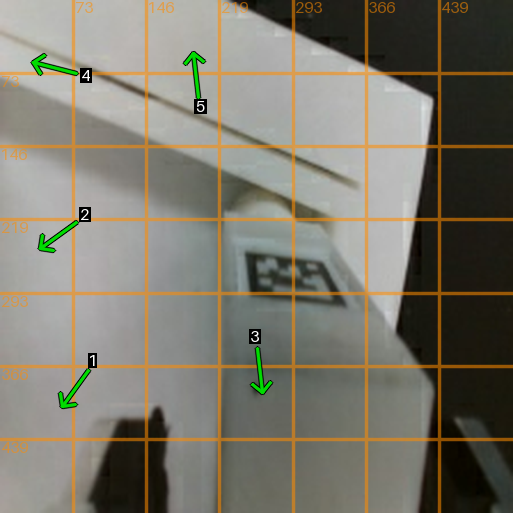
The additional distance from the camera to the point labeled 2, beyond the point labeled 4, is 3.0 cm.
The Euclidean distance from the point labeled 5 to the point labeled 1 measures 9.6 cm.
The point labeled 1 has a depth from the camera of 14.3 cm.
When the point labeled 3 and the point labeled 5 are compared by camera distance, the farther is the point labeled 5.
